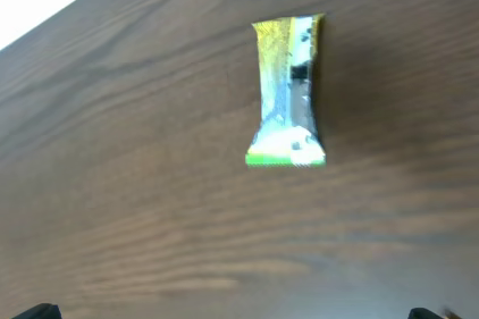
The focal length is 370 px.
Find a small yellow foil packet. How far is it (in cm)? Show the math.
Location: (286, 143)
Edge pixels: (284, 18), (284, 165)
Apparent size = 165 - 18 = 147 px
Actual size ≈ 11.2 cm
Distance from the camera = focal length · actual size / apparent size = 370 · 11.2 / 147 = 28.2 cm
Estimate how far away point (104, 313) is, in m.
0.354
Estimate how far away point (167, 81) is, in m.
0.354
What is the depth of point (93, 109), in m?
0.393
